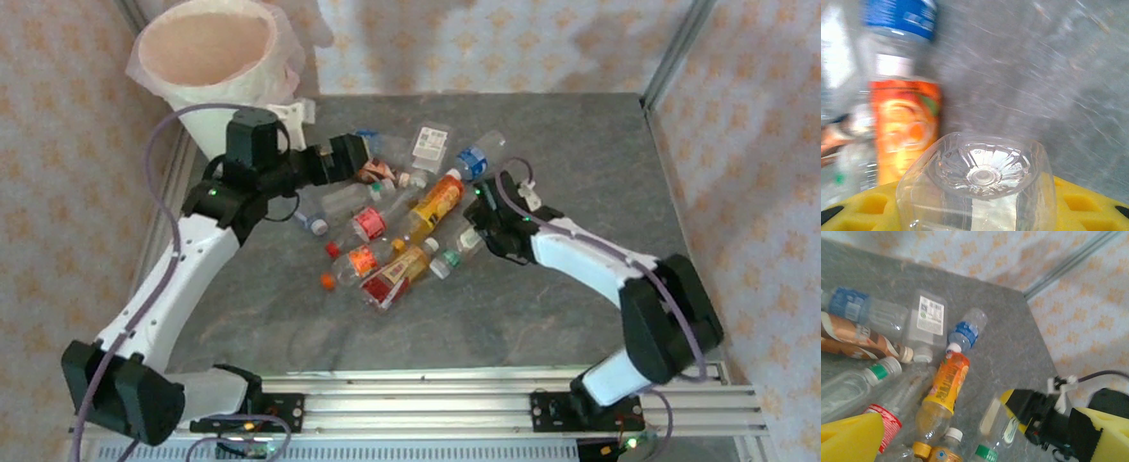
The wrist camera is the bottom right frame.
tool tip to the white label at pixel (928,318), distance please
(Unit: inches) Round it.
Approx. 14 in.

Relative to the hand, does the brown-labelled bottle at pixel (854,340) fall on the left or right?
Left.

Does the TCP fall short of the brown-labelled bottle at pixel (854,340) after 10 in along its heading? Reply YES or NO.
NO.

